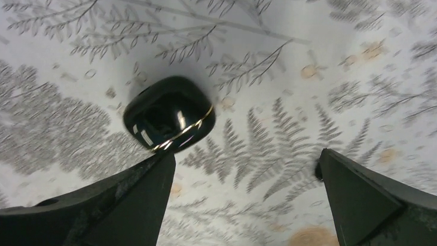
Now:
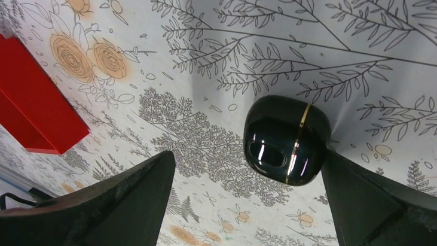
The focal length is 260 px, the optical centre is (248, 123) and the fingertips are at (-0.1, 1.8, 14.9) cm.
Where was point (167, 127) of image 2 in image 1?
out of view
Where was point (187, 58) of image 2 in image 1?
[30, 17]
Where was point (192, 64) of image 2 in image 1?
[36, 24]
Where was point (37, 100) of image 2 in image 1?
out of view
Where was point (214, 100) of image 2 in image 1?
[67, 67]
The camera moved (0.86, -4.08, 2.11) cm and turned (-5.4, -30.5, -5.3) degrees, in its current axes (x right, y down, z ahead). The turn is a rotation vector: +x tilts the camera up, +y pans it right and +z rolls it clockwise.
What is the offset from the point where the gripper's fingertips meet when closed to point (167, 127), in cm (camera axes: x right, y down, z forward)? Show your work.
Same point in image 1: out of view, so can't triangulate
Depth by eye ≈ 19.6 cm
Right of the camera = (x − centre x) × depth / focal length = (167 − 248) × 19.6 / 260 = -6.1 cm
Down from the camera = (y − centre y) × depth / focal length = (127 − 123) × 19.6 / 260 = 0.3 cm
From the fingertips = (right, down, depth) − fingertips = (-6.1, 0.3, 19.6) − (-0.1, 1.8, 14.9) = (-6.0, -1.5, 4.7) cm
Is that point where the fingertips would close? no
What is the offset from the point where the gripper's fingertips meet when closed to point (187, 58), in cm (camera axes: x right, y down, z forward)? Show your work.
Same point in image 1: (30, 17)
Lens distortion: small
Corrected for the turn = (30, 17) rotated by (5.4, 30.5, 5.3) degrees = (209, 4)
Shift in y = 4 − 58 = -54 px
Pixels from centre = 4 − 123 = -119 px
Depth = (focal length × move down − pixels from centre × move ahead) / shift = (260 × (-4.08) − (-119) × 2.11) / (-54) = (-1060.8 − (-251.09)) / (-54) = -809.71 / (-54) = 15.0 cm
Right of the camera = (x − centre x) × depth / focal length = (187 − 248) × 15.0 / 260 = -3.5 cm
Down from the camera = (y − centre y) × depth / focal length = (58 − 123) × 15.0 / 260 = -3.8 cm
From the fingertips = (right, down, depth) − fingertips = (-3.5, -3.8, 15.0) − (-0.1, 1.8, 14.9) = (-3.4, -5.6, 0.1) cm
Is that point where the fingertips would close? no
